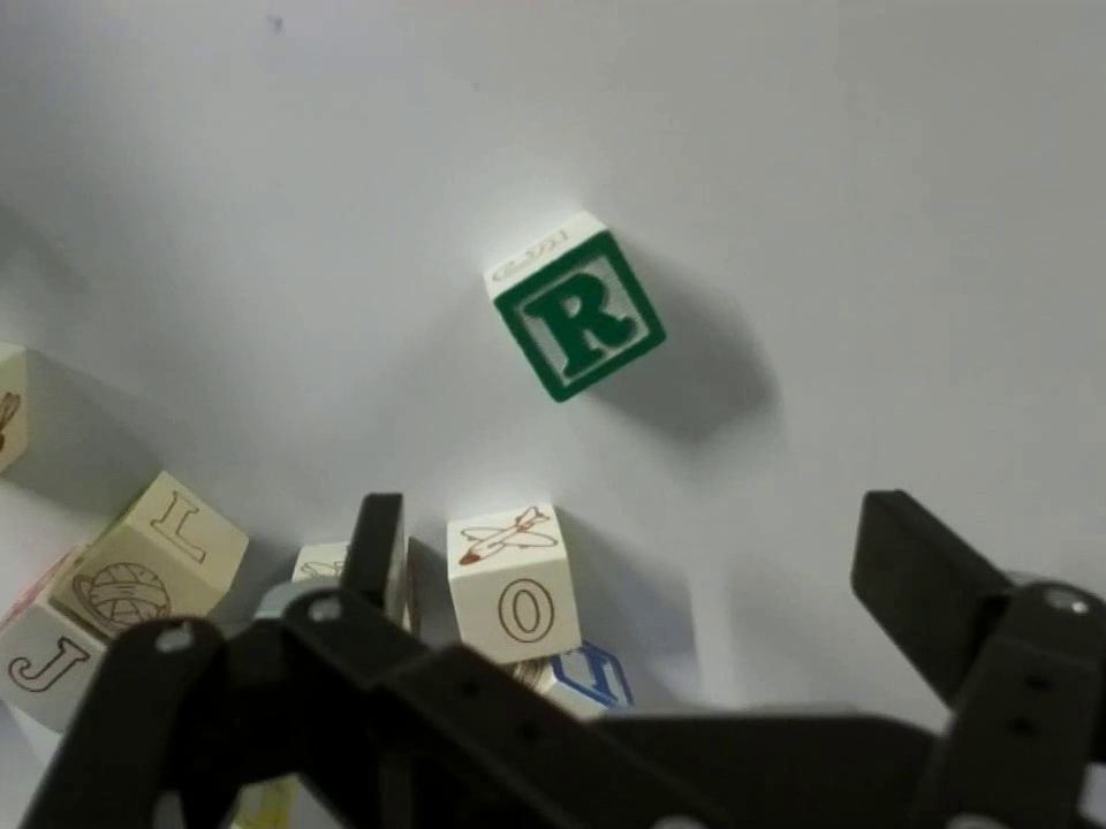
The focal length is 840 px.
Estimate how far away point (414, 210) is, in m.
0.21
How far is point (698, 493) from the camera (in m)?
0.24
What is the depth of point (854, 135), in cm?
20.9
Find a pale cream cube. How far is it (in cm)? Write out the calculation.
Location: (508, 548)
Edges: (498, 513), (526, 658)
Size in the image = sqrt((526 - 498)^2 + (658 - 513)^2) = 148 px
Actual size ≈ 4.0 cm
Distance = focal length * actual size / size in the image = 840 * 4.0 / 148 = 22.7 cm
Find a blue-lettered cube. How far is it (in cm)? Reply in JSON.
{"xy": [575, 677], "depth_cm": 23.3}
